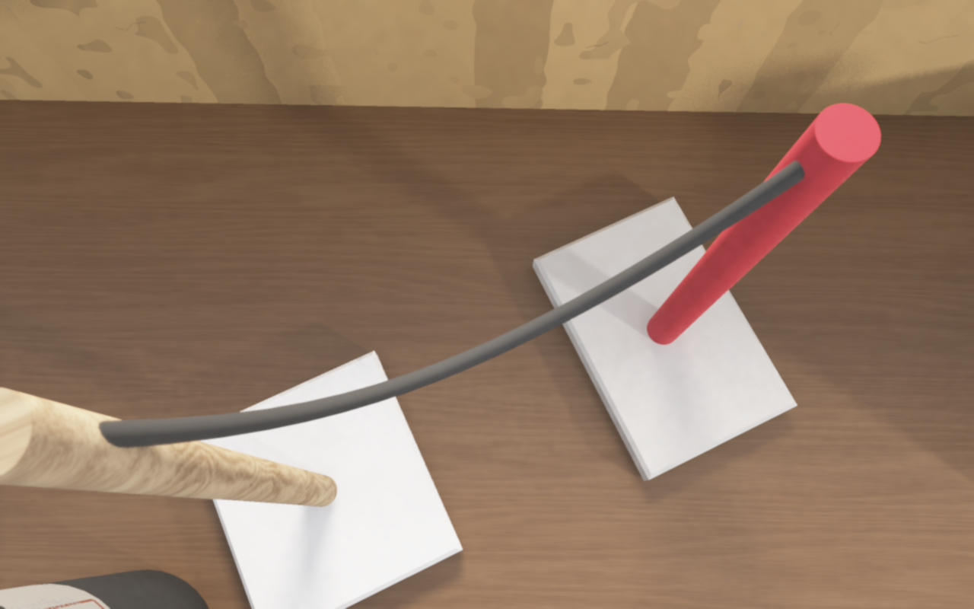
Along the viewing direction, how far away is pixel (678, 294)?
A) 115.0 cm B) 59.6 cm C) 30.8 cm
C)
How far does the camera sit from pixel (622, 250)?
A) 55.3 cm B) 38.0 cm
B)
Need depth of pixel (100, 71) from the camera.
A) 174.4 cm B) 82.8 cm C) 39.3 cm
C)
Any idea how far pixel (138, 215) is from pixel (100, 71)?
A) 7.9 cm B) 4.9 cm
A)
Estimate the camera's range to pixel (138, 215).
A) 188.5 cm B) 87.0 cm C) 40.1 cm
C)
